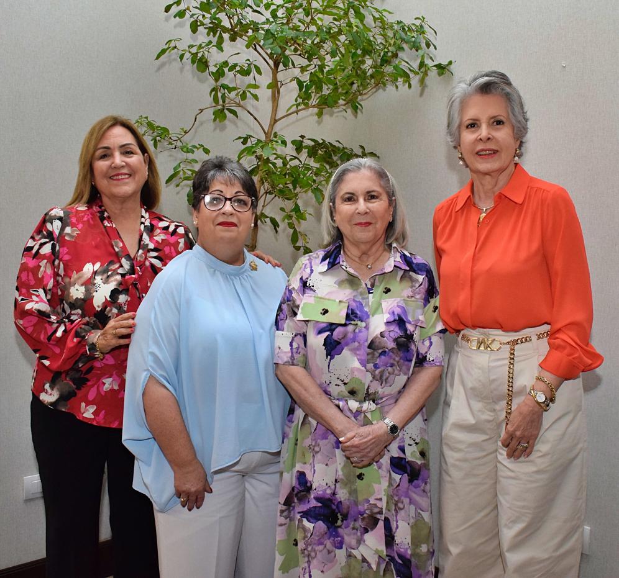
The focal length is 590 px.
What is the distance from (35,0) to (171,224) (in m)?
1.19

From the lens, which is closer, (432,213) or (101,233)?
(101,233)

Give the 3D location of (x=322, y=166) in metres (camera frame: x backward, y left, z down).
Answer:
(-2.62, -0.06, -0.55)

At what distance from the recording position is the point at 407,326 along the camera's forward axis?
1.74 metres

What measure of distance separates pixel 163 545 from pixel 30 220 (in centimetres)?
151

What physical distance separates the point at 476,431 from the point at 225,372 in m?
0.74

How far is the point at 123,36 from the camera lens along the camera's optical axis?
8.75ft

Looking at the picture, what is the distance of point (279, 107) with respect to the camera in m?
3.35

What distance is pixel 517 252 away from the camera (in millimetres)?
1604

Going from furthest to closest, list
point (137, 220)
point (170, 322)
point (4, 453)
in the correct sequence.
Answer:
1. point (4, 453)
2. point (137, 220)
3. point (170, 322)

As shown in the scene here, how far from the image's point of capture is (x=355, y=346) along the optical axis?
171cm

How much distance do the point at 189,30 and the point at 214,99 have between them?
0.59 metres

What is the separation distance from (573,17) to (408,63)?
2.43 ft

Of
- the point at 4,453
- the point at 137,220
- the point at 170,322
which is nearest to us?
the point at 170,322

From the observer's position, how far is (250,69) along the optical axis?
2.46 meters

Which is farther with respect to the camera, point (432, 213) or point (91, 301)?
point (432, 213)

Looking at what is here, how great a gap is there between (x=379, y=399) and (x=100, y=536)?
5.92 ft

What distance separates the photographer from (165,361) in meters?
1.67

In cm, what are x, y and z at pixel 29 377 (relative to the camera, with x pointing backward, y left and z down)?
(-255, 121, 38)

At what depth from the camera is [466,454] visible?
1.70 metres

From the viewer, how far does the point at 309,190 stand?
2.56 m

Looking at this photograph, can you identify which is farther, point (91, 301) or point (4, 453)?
point (4, 453)

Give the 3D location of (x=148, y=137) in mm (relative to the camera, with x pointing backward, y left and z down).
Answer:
(-2877, 783, -739)
